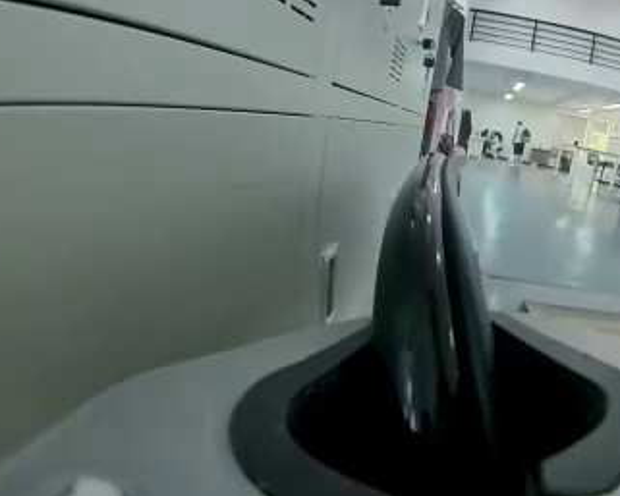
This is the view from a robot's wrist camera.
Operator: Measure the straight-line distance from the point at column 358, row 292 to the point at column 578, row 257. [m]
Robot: Looks like 1.648 m.
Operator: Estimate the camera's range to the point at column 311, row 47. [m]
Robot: It's roughly 0.194 m from the lens.
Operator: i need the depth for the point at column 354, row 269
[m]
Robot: Around 0.449 m.
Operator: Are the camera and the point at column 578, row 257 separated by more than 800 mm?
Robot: yes
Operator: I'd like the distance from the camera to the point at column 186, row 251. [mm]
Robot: Depth: 167 mm.
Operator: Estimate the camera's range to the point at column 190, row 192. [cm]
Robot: It's about 15.8 cm away.
